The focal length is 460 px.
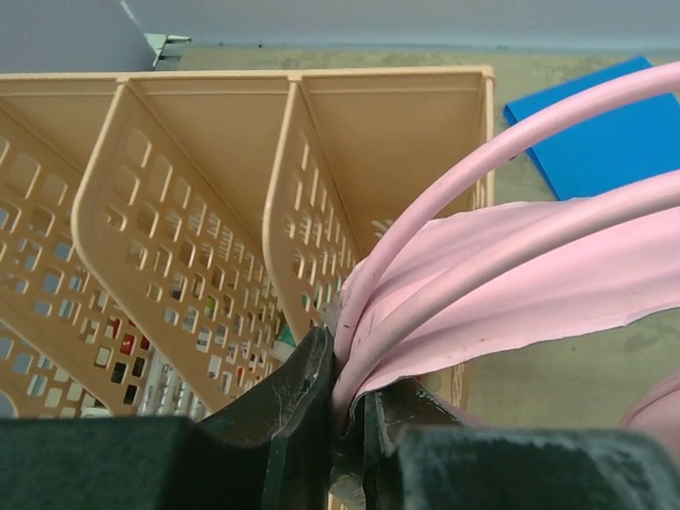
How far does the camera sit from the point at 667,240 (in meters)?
0.081

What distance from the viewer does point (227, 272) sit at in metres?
0.317

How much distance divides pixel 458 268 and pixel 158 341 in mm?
204

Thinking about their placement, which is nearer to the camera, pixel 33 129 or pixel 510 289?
pixel 510 289

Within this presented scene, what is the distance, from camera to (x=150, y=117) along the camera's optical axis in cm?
22.7

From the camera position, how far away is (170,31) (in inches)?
24.96

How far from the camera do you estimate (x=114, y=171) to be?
20.6 cm

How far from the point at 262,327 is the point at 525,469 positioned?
362 mm

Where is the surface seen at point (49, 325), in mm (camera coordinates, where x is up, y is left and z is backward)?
(-42, 171, -281)

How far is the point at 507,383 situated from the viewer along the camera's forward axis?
38.3cm

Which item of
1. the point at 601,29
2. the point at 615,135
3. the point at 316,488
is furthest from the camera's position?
the point at 601,29

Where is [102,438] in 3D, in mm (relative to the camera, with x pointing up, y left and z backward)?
(-13, 17, -34)

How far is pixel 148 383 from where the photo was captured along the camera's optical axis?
1.174 feet

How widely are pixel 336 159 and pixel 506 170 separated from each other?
0.280 metres

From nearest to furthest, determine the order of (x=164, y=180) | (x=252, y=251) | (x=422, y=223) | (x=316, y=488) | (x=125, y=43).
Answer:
1. (x=316, y=488)
2. (x=422, y=223)
3. (x=164, y=180)
4. (x=252, y=251)
5. (x=125, y=43)

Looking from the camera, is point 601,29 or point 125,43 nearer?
point 601,29

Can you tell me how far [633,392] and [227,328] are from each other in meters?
0.332

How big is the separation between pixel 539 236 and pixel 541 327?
0.019 meters

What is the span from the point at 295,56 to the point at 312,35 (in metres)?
0.037

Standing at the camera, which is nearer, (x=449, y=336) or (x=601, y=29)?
(x=449, y=336)

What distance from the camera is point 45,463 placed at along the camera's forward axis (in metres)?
0.033

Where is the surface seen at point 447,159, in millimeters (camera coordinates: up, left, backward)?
(50, -57, -237)

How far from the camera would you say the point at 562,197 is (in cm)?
43.2
